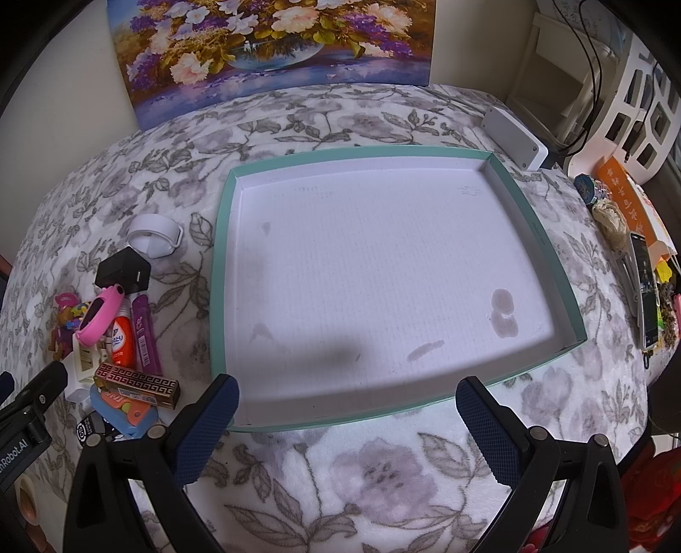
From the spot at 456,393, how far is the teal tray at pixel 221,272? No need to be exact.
17 cm
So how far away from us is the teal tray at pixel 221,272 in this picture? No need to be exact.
18 cm
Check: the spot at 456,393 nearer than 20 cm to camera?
Yes
